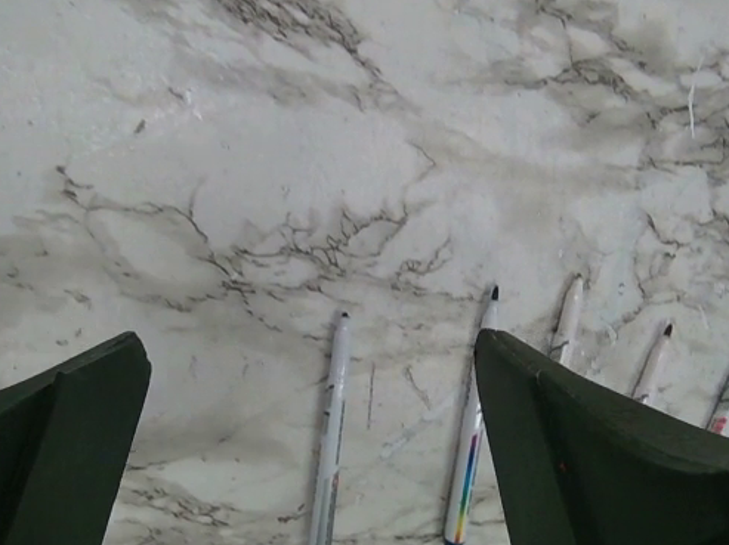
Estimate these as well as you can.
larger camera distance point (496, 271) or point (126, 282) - point (496, 271)
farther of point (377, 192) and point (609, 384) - point (609, 384)
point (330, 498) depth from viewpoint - 27 centimetres
